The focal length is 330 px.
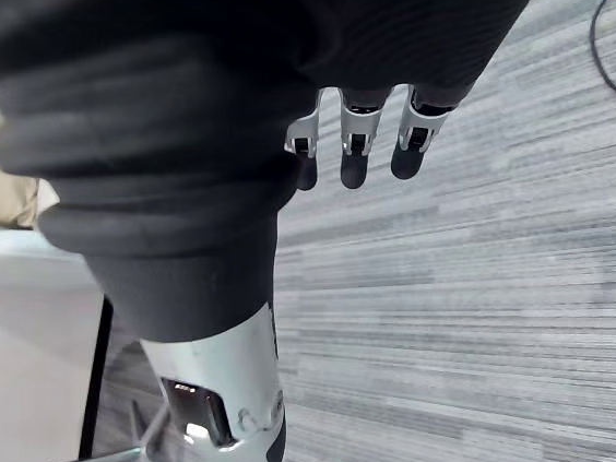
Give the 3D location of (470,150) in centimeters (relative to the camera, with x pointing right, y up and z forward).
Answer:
(29.3, 14.6, 59.3)

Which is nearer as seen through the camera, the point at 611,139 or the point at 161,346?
the point at 161,346

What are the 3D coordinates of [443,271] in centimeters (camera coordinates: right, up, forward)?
(24.1, -7.2, 57.5)

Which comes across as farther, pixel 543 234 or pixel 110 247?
pixel 543 234

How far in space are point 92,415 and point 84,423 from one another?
0.114ft

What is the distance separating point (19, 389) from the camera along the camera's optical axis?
1.186 meters

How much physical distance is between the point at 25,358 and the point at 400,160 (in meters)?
1.608

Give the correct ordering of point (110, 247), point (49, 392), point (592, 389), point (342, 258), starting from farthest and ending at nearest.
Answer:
point (49, 392)
point (342, 258)
point (592, 389)
point (110, 247)

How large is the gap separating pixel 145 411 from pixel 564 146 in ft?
4.544

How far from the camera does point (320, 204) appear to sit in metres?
0.813

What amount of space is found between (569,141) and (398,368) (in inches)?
18.26

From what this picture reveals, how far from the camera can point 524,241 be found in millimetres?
504

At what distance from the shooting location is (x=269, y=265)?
0.068m

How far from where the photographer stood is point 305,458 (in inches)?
26.77

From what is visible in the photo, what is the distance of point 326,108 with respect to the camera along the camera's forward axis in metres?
0.870

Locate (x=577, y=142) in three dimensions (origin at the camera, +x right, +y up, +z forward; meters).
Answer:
(0.406, 0.133, 0.489)

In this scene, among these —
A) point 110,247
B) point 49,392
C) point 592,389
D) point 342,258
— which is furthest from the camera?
point 49,392

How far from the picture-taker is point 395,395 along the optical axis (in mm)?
581

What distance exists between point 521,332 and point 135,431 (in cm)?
122.0

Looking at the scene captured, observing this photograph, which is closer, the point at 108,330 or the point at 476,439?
the point at 476,439

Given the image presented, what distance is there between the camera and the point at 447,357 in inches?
21.22

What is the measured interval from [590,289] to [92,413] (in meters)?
1.697

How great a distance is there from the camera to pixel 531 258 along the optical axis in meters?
0.494
